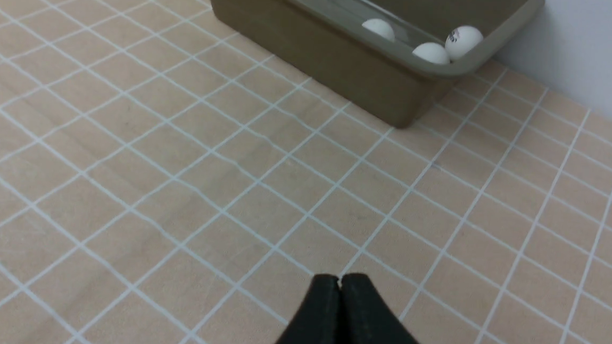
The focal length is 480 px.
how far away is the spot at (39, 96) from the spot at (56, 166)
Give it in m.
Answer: It's about 0.080 m.
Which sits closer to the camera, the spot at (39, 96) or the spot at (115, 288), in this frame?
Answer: The closer one is the spot at (115, 288).
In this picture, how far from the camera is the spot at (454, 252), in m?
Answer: About 0.352 m from the camera.
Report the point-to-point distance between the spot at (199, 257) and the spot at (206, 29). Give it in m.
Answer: My estimate is 0.269 m.
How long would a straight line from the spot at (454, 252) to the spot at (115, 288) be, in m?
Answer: ~0.232 m
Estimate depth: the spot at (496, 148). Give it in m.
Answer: Maybe 0.441 m.
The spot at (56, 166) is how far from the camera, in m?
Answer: Roughly 0.352 m.
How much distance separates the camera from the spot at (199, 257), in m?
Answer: 0.319 m, roughly.
